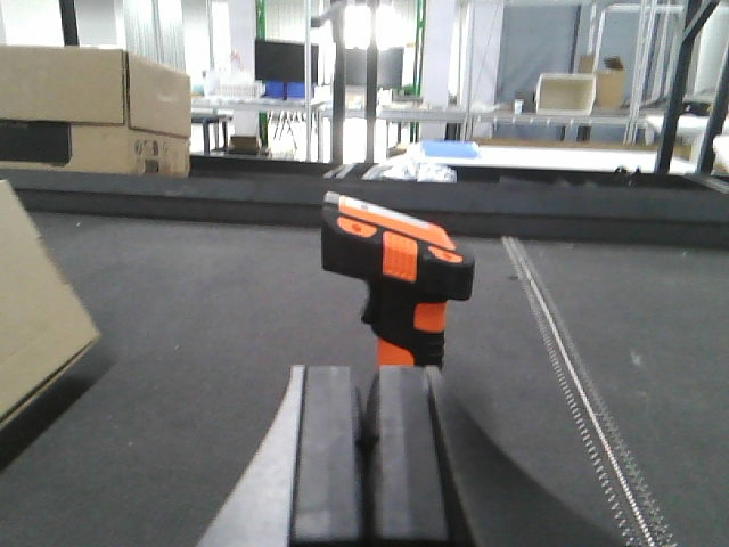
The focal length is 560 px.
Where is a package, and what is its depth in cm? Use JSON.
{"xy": [70, 99], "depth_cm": 100.5}
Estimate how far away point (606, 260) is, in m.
0.84
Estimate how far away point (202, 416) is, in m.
0.45
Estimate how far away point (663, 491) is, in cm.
37.3
